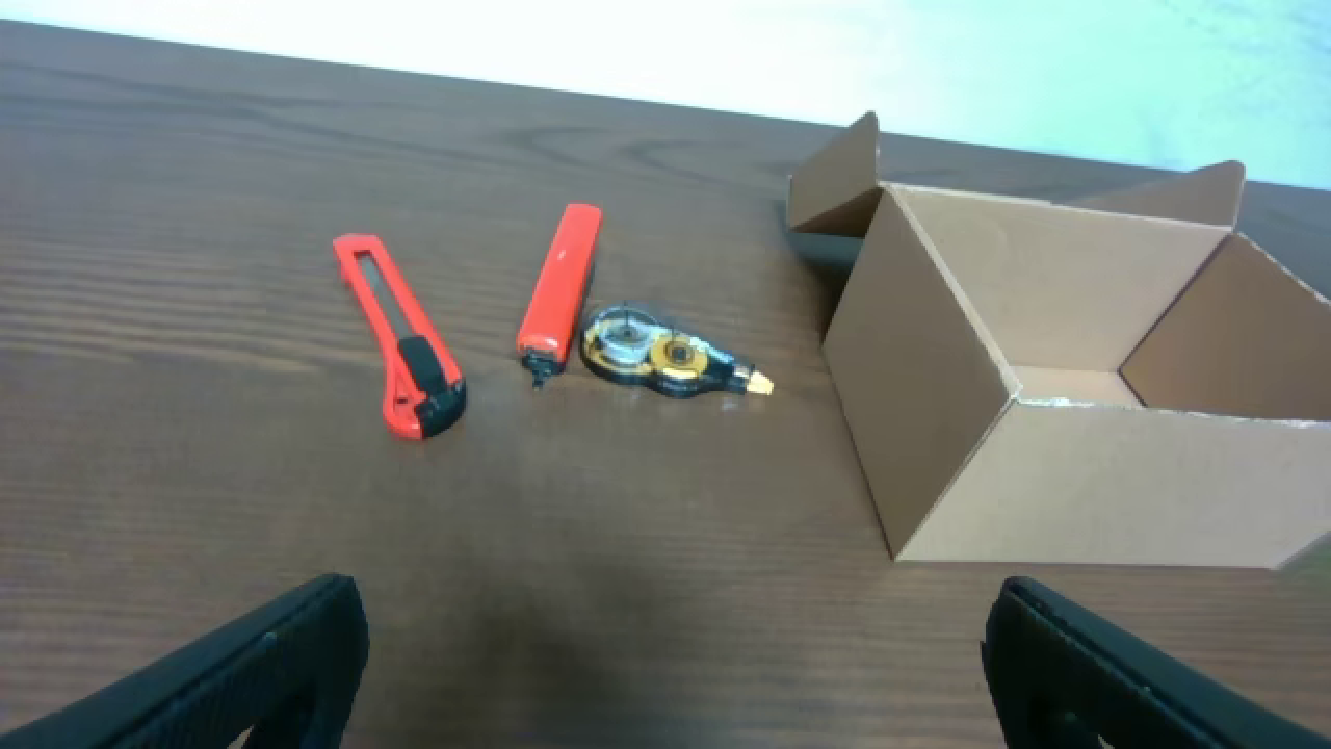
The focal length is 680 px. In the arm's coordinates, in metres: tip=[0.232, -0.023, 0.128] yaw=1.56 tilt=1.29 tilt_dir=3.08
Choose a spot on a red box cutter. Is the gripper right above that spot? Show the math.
Red box cutter: at (423, 375)
Spot straight below the gripper: below the picture
Error right in the picture: about -0.087 m
Error up in the picture: about 0.167 m
Picture right, in the arm's axes = (cos(yaw), sin(yaw)) = (cos(1.56), sin(1.56)) = (0.011, 1.000)
Picture up, in the arm's axes = (-sin(yaw), cos(yaw)) = (-1.000, 0.011)
Move = error right * picture right + error up * picture up = -0.087 * (0.011, 1.000) + 0.167 * (-1.000, 0.011) = (-0.168, -0.085) m
Goal = tip + move = (0.232, -0.023) + (-0.168, -0.085) = (0.064, -0.108) m
Distance to move = sqrt((-0.168)^2 + (-0.085)^2) = 0.188 m
Lined up (within 0.02 m)? 0.188 >= 0.02, so no
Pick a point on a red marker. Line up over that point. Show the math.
Red marker: at (547, 331)
Spot straight below the gripper: below the picture
Error right in the picture: about -0.037 m
Error up in the picture: about 0.187 m
Picture right, in the arm's axes = (cos(yaw), sin(yaw)) = (cos(1.56), sin(1.56)) = (0.011, 1.000)
Picture up, in the arm's axes = (-sin(yaw), cos(yaw)) = (-1.000, 0.011)
Move = error right * picture right + error up * picture up = -0.037 * (0.011, 1.000) + 0.187 * (-1.000, 0.011) = (-0.187, -0.035) m
Goal = tip + move = (0.232, -0.023) + (-0.187, -0.035) = (0.045, -0.058) m
Distance to move = sqrt((-0.187)^2 + (-0.035)^2) = 0.190 m
Already lined up (within 0.02 m)? 0.190 >= 0.02, so no
